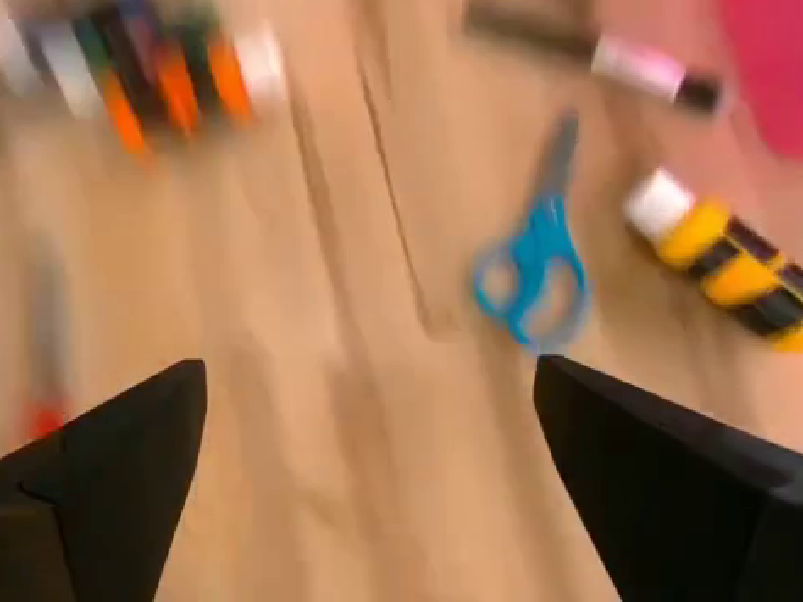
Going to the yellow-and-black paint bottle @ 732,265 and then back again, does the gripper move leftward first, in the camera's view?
no
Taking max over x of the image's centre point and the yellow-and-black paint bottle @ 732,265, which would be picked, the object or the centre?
the object
